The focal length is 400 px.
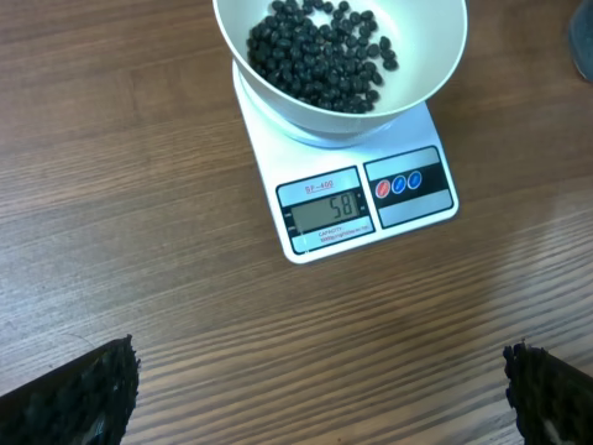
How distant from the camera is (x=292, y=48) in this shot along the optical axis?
0.299 meters

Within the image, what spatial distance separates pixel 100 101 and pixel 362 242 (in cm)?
23.7

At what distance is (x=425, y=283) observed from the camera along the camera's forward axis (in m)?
0.326

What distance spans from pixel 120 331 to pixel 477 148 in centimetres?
33.3

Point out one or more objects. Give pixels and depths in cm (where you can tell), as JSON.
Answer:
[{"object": "white bowl", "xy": [431, 74]}, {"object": "white scale", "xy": [356, 197], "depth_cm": 31.5}]

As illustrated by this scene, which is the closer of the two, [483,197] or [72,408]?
[72,408]

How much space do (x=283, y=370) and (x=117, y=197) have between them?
18.2 centimetres

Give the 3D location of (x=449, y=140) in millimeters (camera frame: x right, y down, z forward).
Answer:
(140, -75, 356)

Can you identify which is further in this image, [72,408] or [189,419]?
[189,419]

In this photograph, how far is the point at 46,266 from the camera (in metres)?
0.304

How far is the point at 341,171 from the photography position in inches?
12.40

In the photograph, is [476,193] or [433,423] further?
[476,193]

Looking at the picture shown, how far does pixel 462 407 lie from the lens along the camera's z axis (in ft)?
1.014

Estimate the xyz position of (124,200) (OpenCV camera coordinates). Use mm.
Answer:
(-131, -17, 318)

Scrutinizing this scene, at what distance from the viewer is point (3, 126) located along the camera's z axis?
0.322 m

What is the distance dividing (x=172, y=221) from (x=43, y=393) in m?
0.255

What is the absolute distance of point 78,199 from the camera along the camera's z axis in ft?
1.036

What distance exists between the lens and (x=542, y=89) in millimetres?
377
